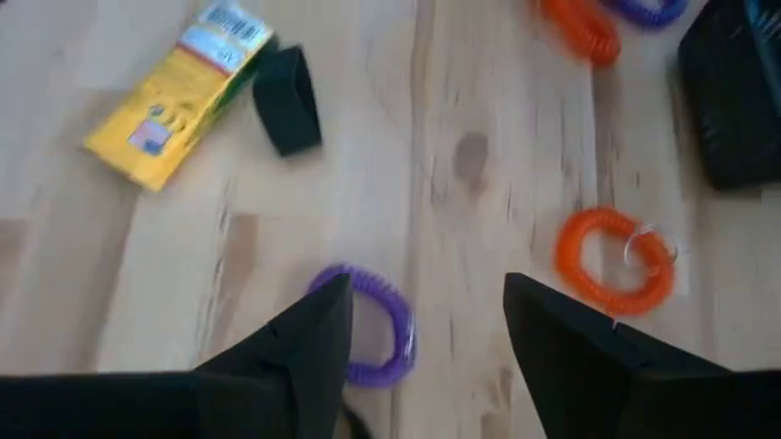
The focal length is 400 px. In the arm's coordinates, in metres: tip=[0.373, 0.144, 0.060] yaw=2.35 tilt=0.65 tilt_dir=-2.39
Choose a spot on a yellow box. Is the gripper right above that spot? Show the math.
Yellow box: pixel (144, 139)
Where the gripper would land: (417, 305)
Offset right in the image ≈ -0.119 m
Offset up in the image ≈ 0.067 m
Image right, in the arm's axes = (cos(yaw), sin(yaw)) = (cos(2.35), sin(2.35)) = (-0.703, 0.711)
Image up, in the arm's axes = (-sin(yaw), cos(yaw)) = (-0.711, -0.703)
Move = offset right × image right + offset up × image up = -0.119 × (-0.703, 0.711) + 0.067 × (-0.711, -0.703) = (0.036, -0.132) m
Goal = tip + move = (0.373, 0.144) + (0.036, -0.132) = (0.409, 0.012) m
Length of the move = √(0.036² + (-0.132)²) = 0.137 m
Lined up (within 0.02 m)? 0.137 ≥ 0.02, so no
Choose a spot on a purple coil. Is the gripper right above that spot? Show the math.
Purple coil: pixel (370, 376)
Where the gripper would land: (417, 305)
Offset right in the image ≈ -0.020 m
Offset up in the image ≈ -0.029 m
Image right, in the arm's axes = (cos(yaw), sin(yaw)) = (cos(2.35), sin(2.35)) = (-0.703, 0.711)
Image up, in the arm's axes = (-sin(yaw), cos(yaw)) = (-0.711, -0.703)
Move = offset right × image right + offset up × image up = -0.020 × (-0.703, 0.711) + (-0.029) × (-0.711, -0.703) = (0.035, 0.006) m
Goal = tip + move = (0.373, 0.144) + (0.035, 0.006) = (0.408, 0.150) m
Length of the move = √(0.035² + 0.006²) = 0.036 m
Lined up (within 0.02 m)? 0.036 ≥ 0.02, so no
